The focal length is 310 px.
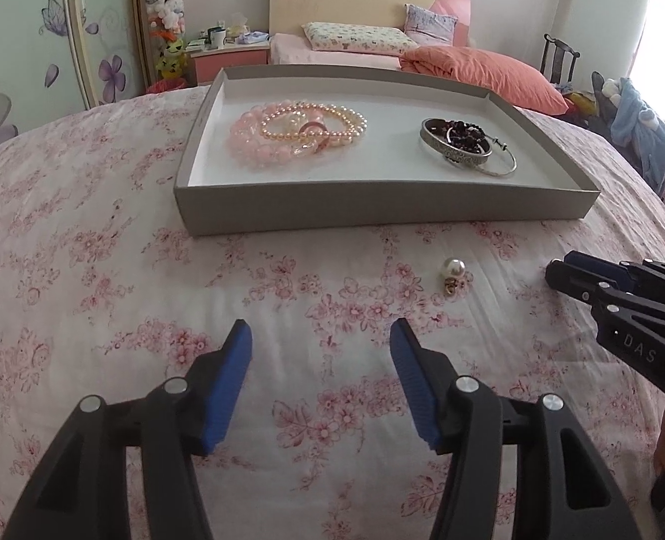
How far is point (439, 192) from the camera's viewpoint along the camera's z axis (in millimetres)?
159

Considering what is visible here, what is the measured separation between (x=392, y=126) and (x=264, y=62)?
1.67 meters

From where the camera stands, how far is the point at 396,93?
0.30m

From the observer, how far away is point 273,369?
12.1 centimetres

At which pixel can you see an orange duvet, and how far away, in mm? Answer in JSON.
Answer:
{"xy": [483, 70], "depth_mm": 911}

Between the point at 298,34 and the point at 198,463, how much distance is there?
2.17m

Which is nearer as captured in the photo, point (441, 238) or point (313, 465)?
point (313, 465)

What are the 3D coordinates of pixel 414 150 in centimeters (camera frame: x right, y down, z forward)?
(6.9, -9.8, 23.4)

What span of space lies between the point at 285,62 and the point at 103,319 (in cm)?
150.2

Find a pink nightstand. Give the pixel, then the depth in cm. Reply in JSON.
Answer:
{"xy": [228, 60], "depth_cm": 139.2}

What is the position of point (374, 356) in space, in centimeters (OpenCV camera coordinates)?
(1.8, 3.8, 13.0)

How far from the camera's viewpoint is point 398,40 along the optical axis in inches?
55.11

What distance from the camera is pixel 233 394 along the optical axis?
0.09 meters

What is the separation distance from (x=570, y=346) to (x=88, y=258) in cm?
28.9

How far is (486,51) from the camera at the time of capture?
3.324ft

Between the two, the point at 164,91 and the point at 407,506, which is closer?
the point at 407,506

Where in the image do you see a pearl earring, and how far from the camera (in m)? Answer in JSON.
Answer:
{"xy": [453, 273], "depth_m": 0.152}

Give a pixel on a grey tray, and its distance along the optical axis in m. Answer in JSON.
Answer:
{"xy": [373, 210], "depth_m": 0.164}

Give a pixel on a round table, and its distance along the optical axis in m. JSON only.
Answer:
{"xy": [73, 275], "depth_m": 0.131}

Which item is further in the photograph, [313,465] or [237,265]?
[237,265]

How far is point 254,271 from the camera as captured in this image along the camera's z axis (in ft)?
0.49

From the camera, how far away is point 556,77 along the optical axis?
1646 millimetres
